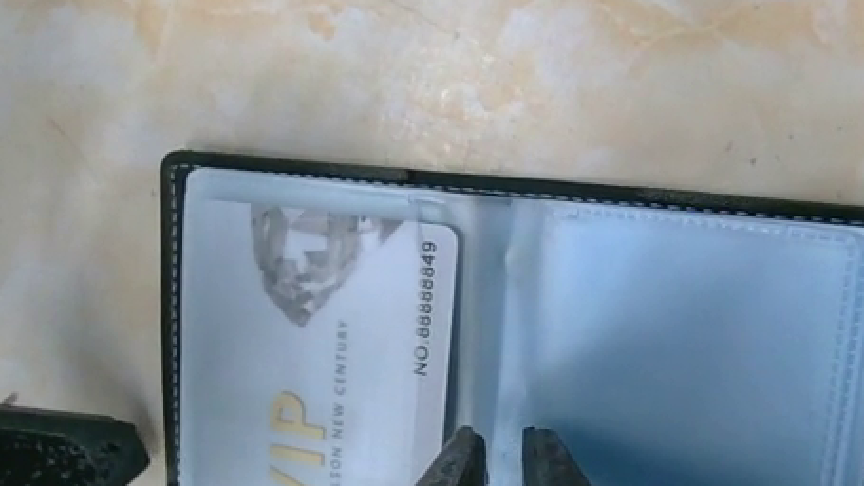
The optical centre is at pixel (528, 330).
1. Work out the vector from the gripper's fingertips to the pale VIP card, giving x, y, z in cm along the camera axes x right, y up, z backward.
(-3.6, 2.8, -0.8)
